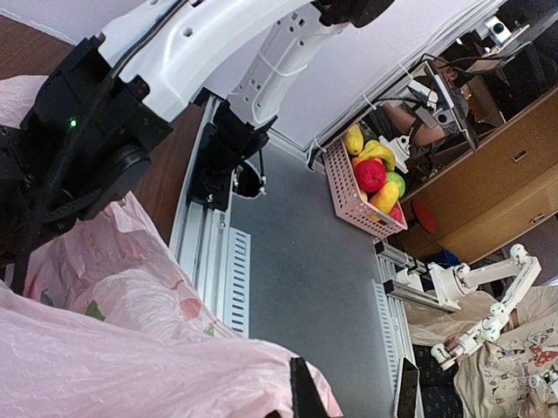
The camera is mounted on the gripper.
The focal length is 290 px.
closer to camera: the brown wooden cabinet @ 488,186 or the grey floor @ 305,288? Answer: The grey floor
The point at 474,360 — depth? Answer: About 716 mm
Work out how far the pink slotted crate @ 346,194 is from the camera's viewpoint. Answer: About 661 mm
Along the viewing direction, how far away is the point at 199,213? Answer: About 428 mm
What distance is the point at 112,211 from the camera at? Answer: About 204 mm
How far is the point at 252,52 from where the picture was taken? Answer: About 549 mm
